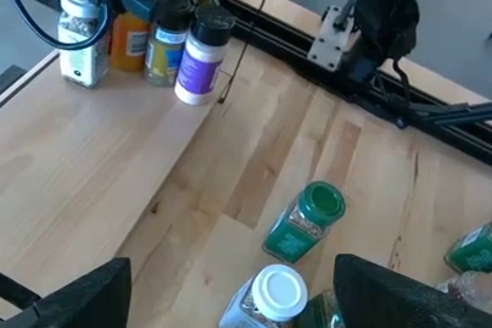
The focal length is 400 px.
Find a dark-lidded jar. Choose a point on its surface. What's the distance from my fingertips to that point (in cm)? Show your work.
Where the fingertips would meet: pixel (228, 272), depth: about 11.0 cm
Dark-lidded jar: pixel (313, 212), depth: about 37.7 cm
Ahead = object depth - fingertip depth = 37.7 - 11.0 = 26.7 cm
Right of the fingertips: about 10.6 cm
Down from the fingertips: about -1.0 cm
Straight-line distance = sqrt(ahead^2 + right^2 + down^2) = sqrt(26.7^2 + 10.6^2 + (-1.0)^2) = 28.7 cm
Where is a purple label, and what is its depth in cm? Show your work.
Pixel: (196, 78)
Edges: (180, 70), (215, 79)
Span in pixels = sqrt((215 - 180)^2 + (79 - 70)^2) = 36 px
Physical span: about 4.3 cm
Depth = focal length * physical span / span in pixels = 400 * 4.3 / 36 = 47.8 cm
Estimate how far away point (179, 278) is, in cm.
42.5
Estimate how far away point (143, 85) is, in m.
0.492
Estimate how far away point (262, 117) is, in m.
0.579
